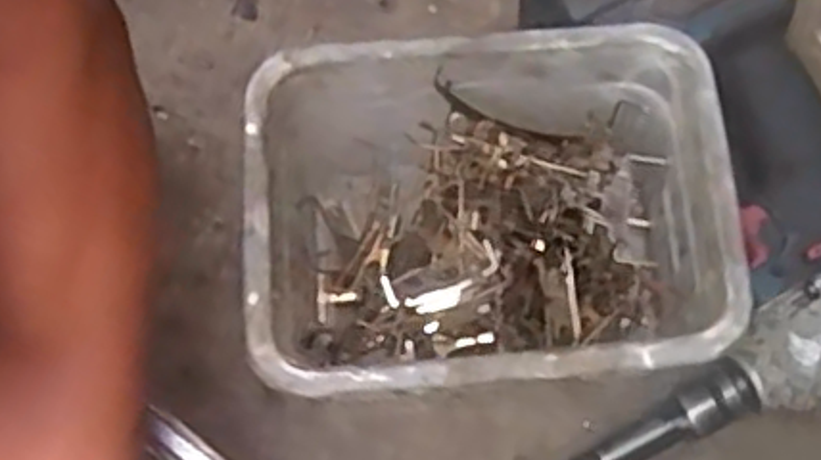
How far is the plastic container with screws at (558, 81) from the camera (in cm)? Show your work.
Edge pixels: (243, 209), (738, 209)
Actual size ≈ 21.7 cm
Size in the image = 738 - 243 = 495 px
Focal length ≈ 1100 px
Depth = focal length · actual size / size in the image = 1100 · 21.7 / 495 = 48.2 cm
